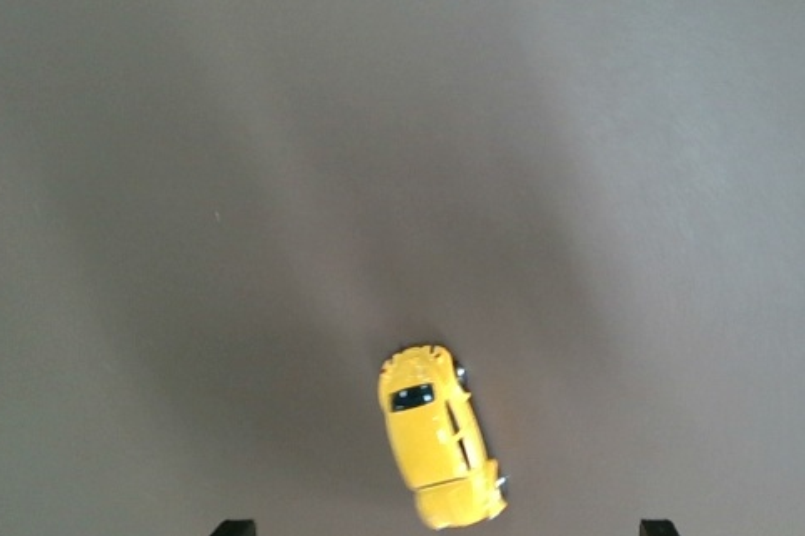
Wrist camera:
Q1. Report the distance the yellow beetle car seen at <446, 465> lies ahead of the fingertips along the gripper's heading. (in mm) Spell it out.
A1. one hundred seventy-one millimetres

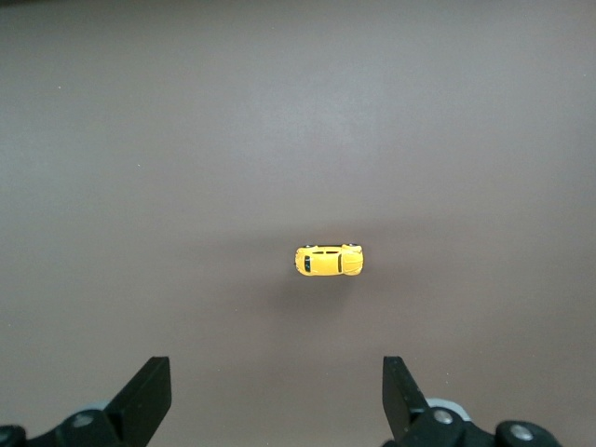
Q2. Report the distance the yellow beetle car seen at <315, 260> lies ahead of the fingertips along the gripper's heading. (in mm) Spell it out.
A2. three hundred eighty-five millimetres

